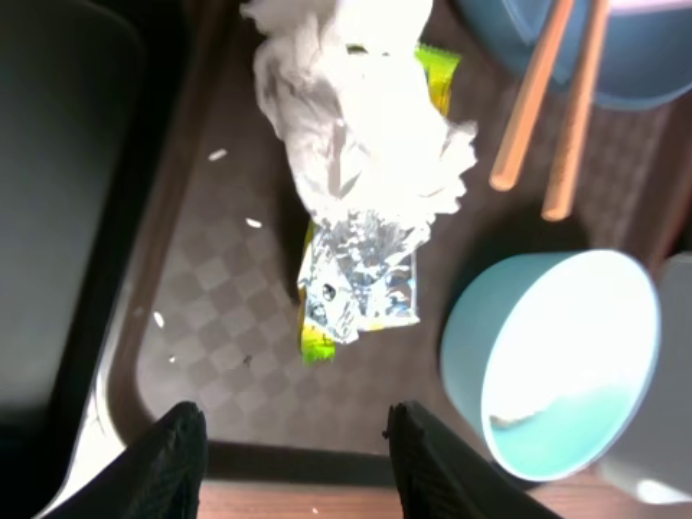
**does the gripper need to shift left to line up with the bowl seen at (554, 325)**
no

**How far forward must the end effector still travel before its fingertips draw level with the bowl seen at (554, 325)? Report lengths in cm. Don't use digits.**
fifteen centimetres

